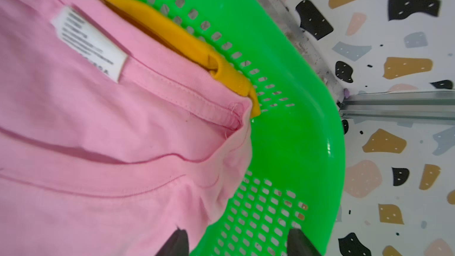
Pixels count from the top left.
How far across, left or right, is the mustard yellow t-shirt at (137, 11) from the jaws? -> Left by 2.0 in.
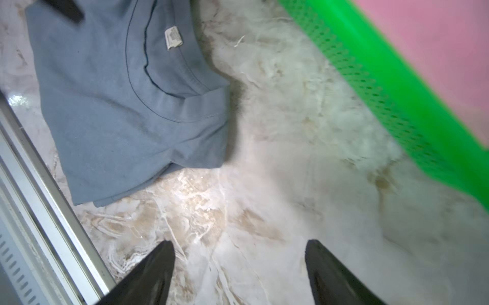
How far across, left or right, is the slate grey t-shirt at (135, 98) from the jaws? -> Left by 5.3 in.
